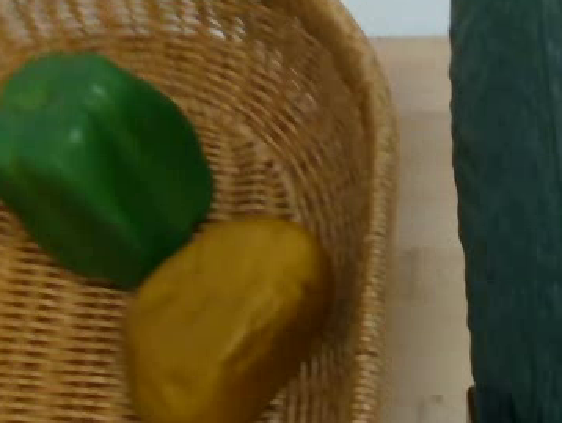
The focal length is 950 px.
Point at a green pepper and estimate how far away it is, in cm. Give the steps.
Pixel: (85, 150)
Opposite edges: (26, 231), (163, 94)
Size in the image = √((163 - 26)² + (231 - 94)²) = 194 px
Actual size ≈ 7.6 cm
Depth = focal length · actual size / size in the image = 950 · 7.6 / 194 = 37.2 cm
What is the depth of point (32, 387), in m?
0.39
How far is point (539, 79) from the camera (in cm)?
20.5
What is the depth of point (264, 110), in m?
0.43
